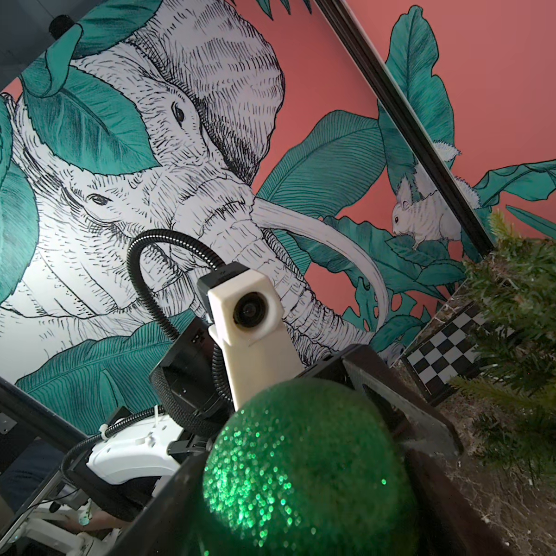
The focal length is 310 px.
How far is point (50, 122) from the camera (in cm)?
56.6
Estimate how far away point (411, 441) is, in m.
0.144
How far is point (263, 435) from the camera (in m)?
0.073
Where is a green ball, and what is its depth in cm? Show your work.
Location: (306, 483)
Endpoints: (205, 467), (403, 467)
Apparent size = 403 − 205 = 198 px
Real size ≈ 4.7 cm
Distance = focal length × real size ÷ apparent size = 310 × 4.7 ÷ 198 = 7.4 cm
